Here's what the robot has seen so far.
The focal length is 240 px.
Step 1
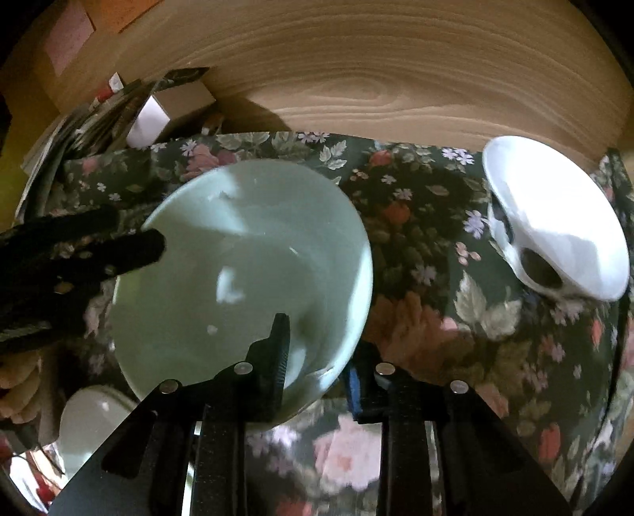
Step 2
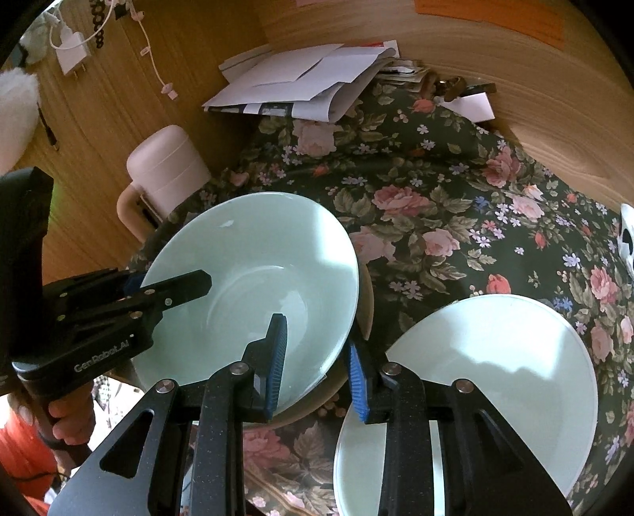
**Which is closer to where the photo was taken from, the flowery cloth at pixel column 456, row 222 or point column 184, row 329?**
Point column 184, row 329.

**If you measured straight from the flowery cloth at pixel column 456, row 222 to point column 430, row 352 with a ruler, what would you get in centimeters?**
14.1 cm.

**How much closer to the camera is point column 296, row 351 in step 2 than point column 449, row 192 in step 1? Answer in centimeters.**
3.3 cm.

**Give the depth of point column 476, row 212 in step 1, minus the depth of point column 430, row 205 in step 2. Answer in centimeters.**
-7.2 cm.

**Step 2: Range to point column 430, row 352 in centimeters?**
13.3 cm.

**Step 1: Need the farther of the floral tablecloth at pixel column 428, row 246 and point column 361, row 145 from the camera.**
Point column 361, row 145.

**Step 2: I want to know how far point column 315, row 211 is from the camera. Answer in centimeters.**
15.2 cm.

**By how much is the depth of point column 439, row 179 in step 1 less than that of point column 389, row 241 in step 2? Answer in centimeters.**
3.9 cm.

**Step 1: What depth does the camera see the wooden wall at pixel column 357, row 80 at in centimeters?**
17.3 cm.

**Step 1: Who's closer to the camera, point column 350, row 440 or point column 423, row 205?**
Point column 350, row 440.

